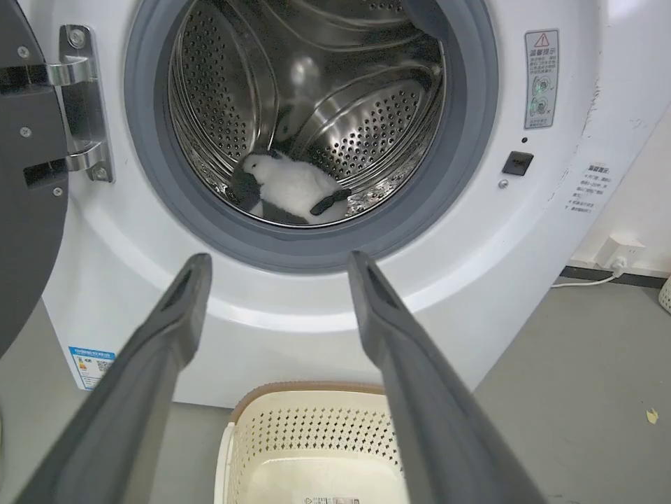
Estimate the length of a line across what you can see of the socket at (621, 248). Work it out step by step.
True span ~ 10.6 cm
Opposite edges: (607, 269), (630, 237)
Span in the image = sqrt((630 - 607)**2 + (269 - 237)**2) = 39 px
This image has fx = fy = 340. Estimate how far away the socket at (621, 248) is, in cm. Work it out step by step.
Depth = focal length * true span / span in the image = 340 * 10.6 / 39 = 92.4 cm
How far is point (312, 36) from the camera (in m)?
0.608
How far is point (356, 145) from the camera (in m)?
0.722
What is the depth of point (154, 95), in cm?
31.2
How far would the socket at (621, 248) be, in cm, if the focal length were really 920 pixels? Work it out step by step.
Depth = focal length * true span / span in the image = 920 * 10.6 / 39 = 250.1 cm
